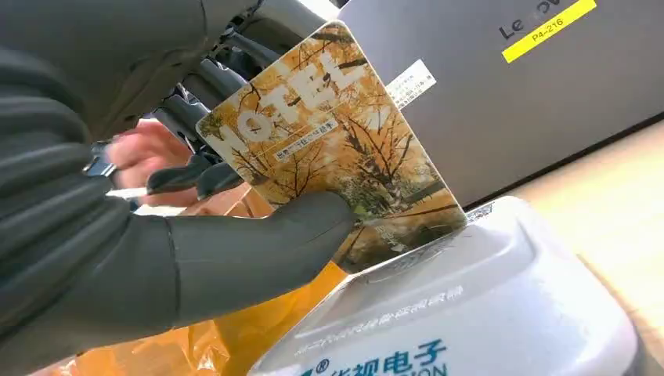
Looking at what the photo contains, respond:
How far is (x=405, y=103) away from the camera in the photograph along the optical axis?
1.143ft

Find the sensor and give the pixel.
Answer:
(486, 314)

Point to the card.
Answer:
(328, 148)

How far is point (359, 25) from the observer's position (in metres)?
0.34
